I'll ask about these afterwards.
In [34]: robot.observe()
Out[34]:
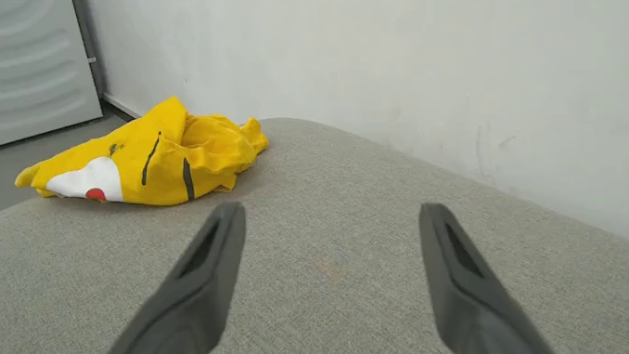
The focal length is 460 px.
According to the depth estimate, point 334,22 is 72 cm from the camera.
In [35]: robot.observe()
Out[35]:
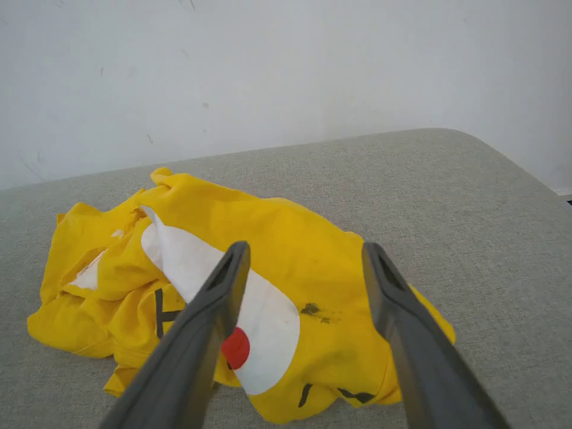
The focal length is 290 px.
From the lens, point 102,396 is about 20 cm away.
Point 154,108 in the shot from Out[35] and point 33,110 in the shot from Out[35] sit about 21 cm from each other.
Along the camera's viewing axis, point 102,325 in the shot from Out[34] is 31 cm out.
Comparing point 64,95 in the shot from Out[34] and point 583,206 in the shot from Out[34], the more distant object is point 64,95 in the shot from Out[34].
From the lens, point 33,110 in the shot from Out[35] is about 54 cm away.
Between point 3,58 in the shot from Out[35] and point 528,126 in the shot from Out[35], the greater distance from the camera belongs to point 528,126 in the shot from Out[35].
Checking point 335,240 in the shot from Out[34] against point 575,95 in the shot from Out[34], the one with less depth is point 335,240 in the shot from Out[34].
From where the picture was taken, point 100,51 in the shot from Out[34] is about 167 cm away.
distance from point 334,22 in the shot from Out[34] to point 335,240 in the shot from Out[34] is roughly 46 cm
